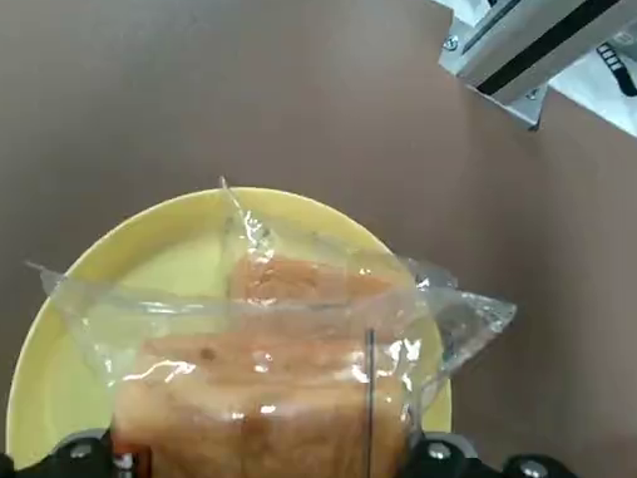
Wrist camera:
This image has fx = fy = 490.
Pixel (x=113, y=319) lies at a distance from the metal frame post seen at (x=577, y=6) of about 0.240 metres.
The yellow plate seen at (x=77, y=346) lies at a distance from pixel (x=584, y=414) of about 0.264 metres.
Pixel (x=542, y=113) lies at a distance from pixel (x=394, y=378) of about 0.250 metres.
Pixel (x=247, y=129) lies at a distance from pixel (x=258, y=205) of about 0.049 metres.
